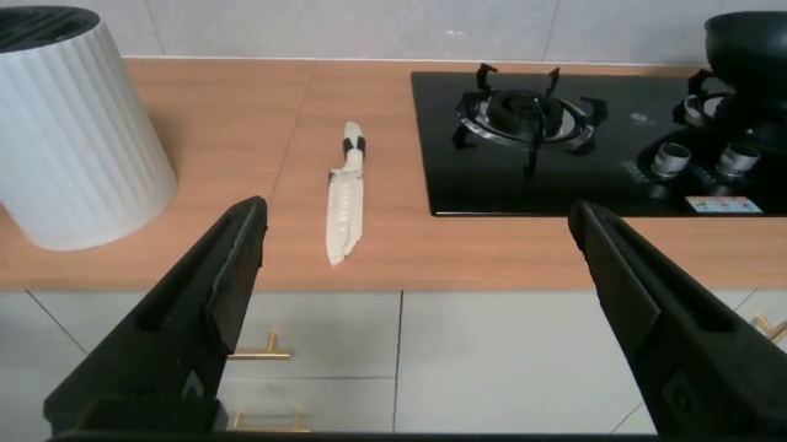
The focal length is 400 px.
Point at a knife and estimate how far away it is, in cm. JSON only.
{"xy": [344, 197], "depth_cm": 45.0}
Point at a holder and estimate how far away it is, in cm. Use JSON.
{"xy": [74, 123], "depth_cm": 34.5}
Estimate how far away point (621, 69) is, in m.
0.844
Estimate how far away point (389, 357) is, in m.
0.554
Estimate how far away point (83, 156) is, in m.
0.361
